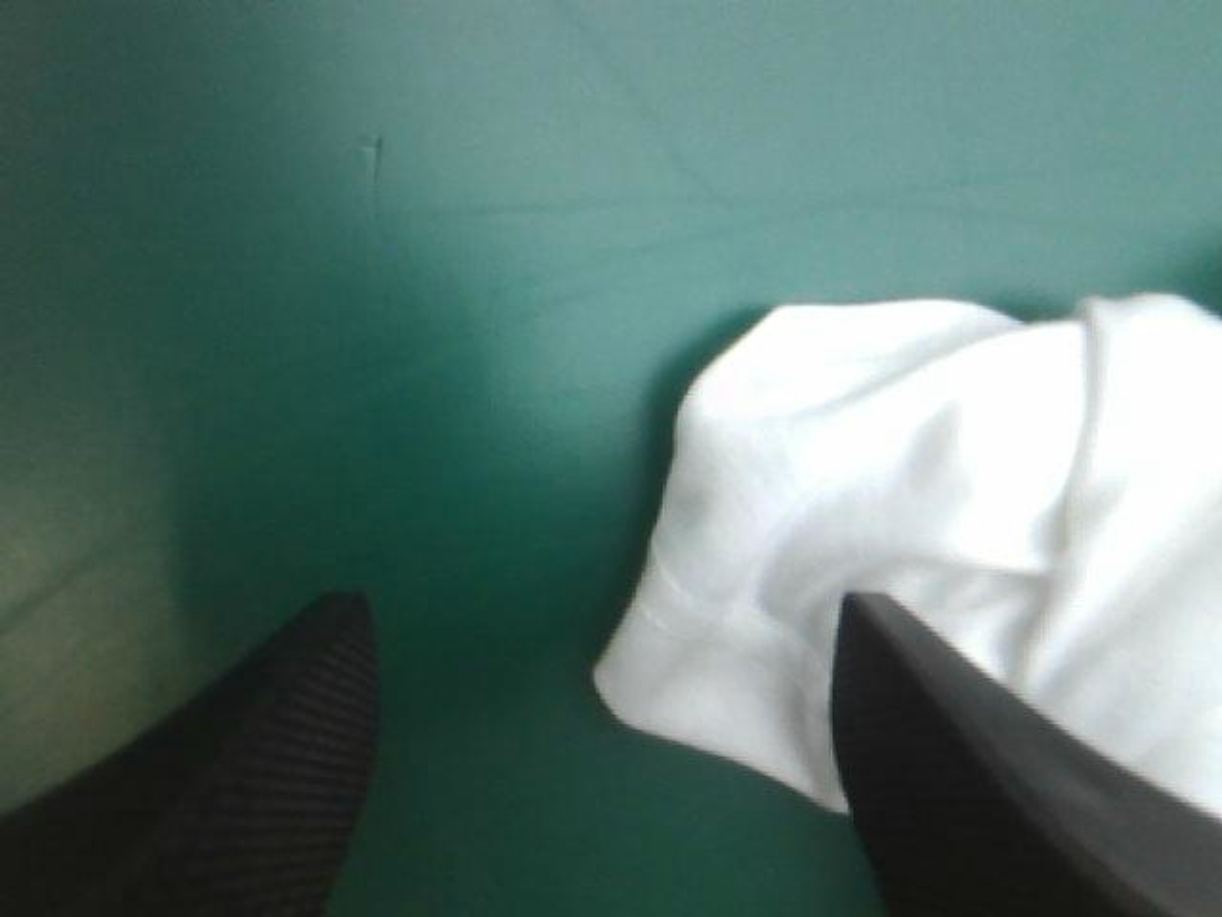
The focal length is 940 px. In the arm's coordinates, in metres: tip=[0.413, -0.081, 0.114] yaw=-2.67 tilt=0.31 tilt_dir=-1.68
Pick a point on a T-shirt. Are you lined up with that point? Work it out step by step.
T-shirt: pixel (896, 518)
Going straight down, the gripper lands at: (574, 580)
Offset right in the picture ~ 0.045 m
Offset up in the picture ~ 0.012 m
Picture right, in the arm's axes = (cos(yaw), sin(yaw)) = (cos(-2.67), sin(-2.67)) = (-0.891, -0.454)
Picture up, in the arm's axes = (-sin(yaw), cos(yaw)) = (0.454, -0.891)
Move = offset right * picture right + offset up * picture up = 0.045 * (-0.891, -0.454) + 0.012 * (0.454, -0.891) = (-0.035, -0.031) m
New position = tip + move = (0.413, -0.081) + (-0.035, -0.031) = (0.378, -0.112) m
Length of the move = sqrt((-0.035)**2 + (-0.031)**2) = 0.047 m
Lined up (within 0.02 m)? 0.047 >= 0.02, so no
